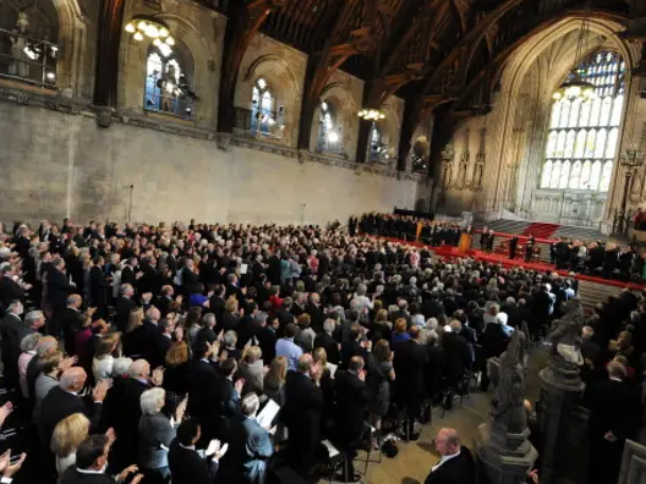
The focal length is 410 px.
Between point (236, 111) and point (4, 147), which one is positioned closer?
point (4, 147)

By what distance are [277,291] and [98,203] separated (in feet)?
33.3

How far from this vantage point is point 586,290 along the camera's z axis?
49.4 ft

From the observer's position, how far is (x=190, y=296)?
773 cm

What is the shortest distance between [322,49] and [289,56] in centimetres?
183

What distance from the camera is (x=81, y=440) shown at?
2.76 meters

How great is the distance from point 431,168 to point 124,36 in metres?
21.6

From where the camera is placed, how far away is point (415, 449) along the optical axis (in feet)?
17.4

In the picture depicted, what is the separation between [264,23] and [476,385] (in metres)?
18.0

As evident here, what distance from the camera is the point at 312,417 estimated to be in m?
4.05

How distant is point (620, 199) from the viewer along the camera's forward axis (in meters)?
21.2

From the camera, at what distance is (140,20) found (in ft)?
39.6

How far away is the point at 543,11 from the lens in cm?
2333

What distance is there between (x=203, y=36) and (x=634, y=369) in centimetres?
1799

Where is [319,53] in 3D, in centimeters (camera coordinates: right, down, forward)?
(-14, -962, 2072)

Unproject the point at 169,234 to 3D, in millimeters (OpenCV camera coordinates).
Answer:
(-5836, -298, 15567)

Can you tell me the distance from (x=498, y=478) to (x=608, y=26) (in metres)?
26.1

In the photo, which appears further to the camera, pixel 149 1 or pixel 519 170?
pixel 519 170

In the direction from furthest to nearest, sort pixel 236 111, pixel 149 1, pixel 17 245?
pixel 236 111 → pixel 149 1 → pixel 17 245

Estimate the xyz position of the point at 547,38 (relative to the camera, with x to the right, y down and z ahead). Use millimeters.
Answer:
(13279, -12030, 23885)

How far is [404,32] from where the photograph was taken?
2309 centimetres

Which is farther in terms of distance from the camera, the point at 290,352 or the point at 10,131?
the point at 10,131

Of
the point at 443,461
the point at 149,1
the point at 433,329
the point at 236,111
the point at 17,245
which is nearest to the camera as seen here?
the point at 443,461
